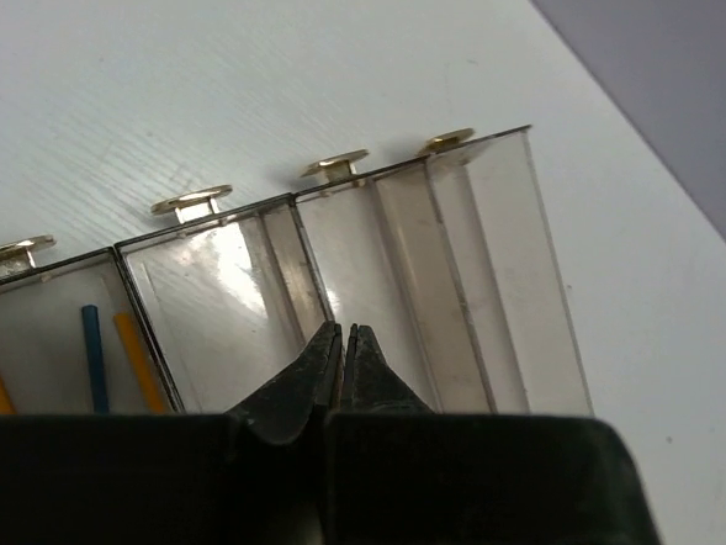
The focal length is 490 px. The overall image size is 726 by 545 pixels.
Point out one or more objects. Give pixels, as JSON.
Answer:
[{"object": "clear organiser tray", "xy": [522, 215]}]

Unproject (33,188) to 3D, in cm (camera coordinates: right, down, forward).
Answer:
(-16.1, -4.1, 23.5)

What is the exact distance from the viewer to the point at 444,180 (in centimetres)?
34.4

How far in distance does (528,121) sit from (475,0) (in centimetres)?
9.7

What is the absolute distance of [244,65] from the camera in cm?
28.2

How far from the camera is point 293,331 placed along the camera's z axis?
294 millimetres

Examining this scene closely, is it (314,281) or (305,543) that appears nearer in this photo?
(305,543)

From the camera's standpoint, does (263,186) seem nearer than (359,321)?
Yes

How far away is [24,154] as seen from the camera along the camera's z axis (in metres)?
0.234

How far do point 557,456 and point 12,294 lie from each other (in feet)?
0.879

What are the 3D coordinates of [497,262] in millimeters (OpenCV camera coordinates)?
(99, -8, 357)

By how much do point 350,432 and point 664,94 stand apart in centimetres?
46.8

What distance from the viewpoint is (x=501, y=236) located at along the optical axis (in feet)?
1.126

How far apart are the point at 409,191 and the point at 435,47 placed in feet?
0.347

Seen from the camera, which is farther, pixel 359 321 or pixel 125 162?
pixel 359 321

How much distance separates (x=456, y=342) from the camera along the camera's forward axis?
34.6 centimetres

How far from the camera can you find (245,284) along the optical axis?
281mm

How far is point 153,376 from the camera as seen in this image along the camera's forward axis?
0.255 m
